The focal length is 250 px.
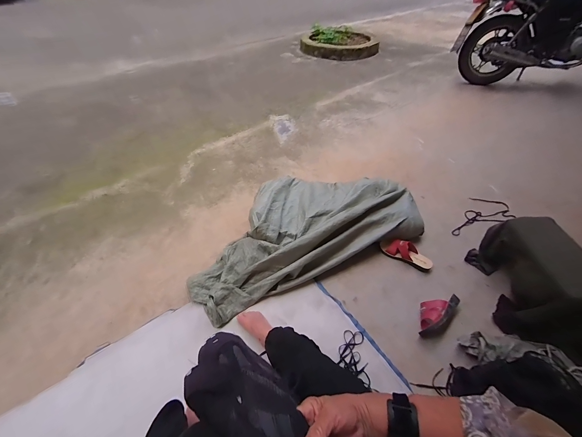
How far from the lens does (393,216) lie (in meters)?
1.154

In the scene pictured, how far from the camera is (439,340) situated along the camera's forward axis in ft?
2.979

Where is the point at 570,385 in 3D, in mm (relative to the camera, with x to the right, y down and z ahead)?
(821, 491, 738)

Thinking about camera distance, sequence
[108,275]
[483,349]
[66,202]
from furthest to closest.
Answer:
1. [66,202]
2. [108,275]
3. [483,349]

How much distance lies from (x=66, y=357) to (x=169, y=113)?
2.002 metres

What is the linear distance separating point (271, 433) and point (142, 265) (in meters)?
0.989

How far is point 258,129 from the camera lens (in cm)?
207.9

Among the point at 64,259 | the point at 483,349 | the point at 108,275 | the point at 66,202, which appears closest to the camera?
the point at 483,349

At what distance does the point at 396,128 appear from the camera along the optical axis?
177.3 cm

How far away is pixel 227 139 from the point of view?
1.951 m

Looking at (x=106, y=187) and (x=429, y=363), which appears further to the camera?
(x=106, y=187)

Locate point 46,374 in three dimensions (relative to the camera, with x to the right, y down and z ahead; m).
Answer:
(-0.830, 0.527, 0.853)

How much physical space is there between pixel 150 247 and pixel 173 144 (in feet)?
3.521

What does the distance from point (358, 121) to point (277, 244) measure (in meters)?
1.664

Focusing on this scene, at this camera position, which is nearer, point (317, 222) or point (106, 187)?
point (317, 222)

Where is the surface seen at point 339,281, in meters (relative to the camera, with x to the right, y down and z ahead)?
(0.207, 0.270, 1.072)

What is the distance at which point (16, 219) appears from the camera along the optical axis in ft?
4.340

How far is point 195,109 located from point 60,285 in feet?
5.937

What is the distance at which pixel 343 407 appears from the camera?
0.326 meters

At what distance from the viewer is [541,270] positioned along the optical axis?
905 millimetres

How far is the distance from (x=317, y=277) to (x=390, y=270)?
332 mm

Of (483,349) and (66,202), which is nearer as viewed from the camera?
(483,349)

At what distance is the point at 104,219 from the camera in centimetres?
132.8
